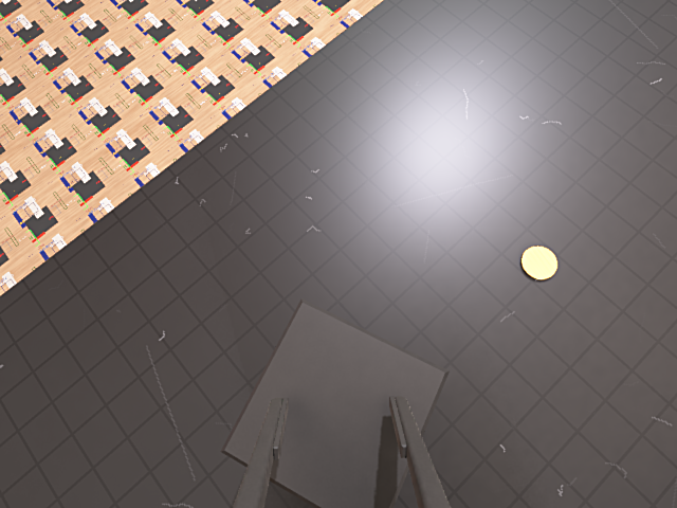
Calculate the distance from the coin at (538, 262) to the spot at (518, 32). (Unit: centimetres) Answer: 15.5 centimetres
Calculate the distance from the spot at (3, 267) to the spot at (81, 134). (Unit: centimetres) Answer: 45.0 centimetres
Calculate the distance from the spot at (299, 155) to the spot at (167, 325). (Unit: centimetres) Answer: 12.2 centimetres
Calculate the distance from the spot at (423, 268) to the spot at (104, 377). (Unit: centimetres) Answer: 17.8 centimetres
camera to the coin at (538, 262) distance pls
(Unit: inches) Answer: 8.8 inches
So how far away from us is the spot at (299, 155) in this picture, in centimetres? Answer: 25.6 centimetres
